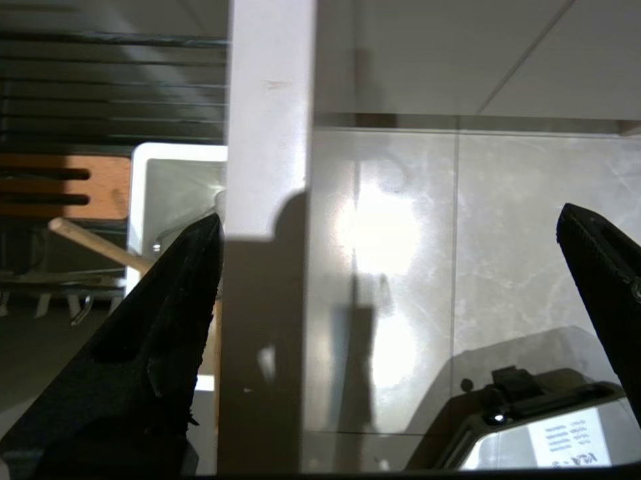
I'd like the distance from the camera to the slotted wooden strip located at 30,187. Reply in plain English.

Close to 0.331 meters.

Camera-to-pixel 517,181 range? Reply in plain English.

About 0.838 meters.

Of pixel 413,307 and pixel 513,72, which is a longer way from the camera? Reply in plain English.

Probably pixel 413,307.

